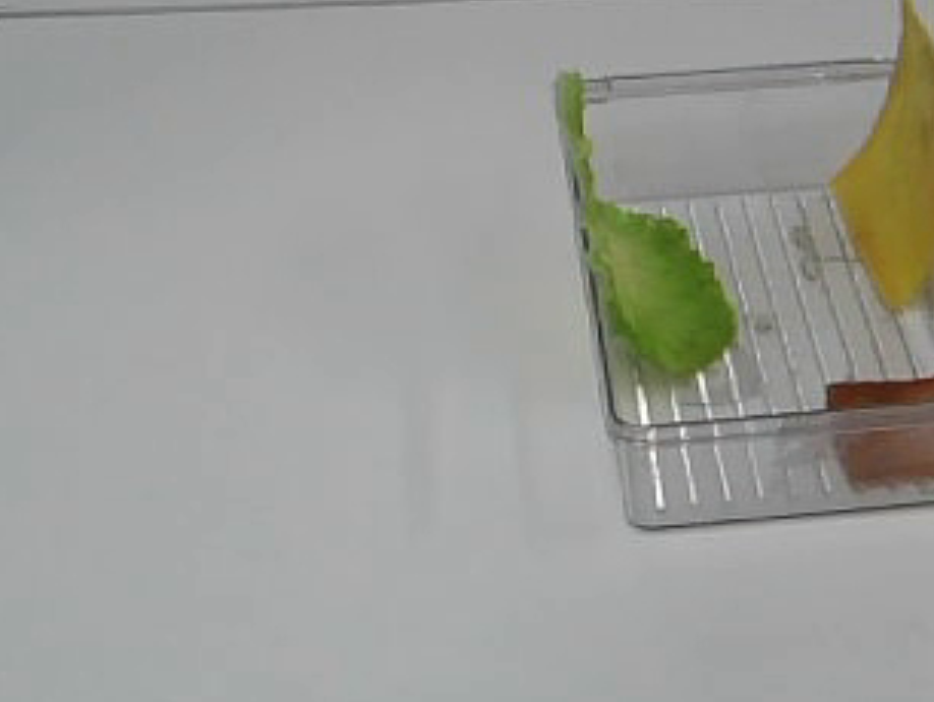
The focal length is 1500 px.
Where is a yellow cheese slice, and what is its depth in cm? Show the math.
Pixel: (892, 193)
Edges: (869, 275), (930, 33)
Size in the image = sqrt((930 - 869)^2 + (275 - 33)^2) = 250 px
True size ≈ 8.7 cm
Distance = focal length * true size / size in the image = 1500 * 8.7 / 250 = 52.2 cm
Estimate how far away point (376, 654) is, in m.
0.444
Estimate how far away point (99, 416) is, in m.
0.507
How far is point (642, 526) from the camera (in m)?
0.479
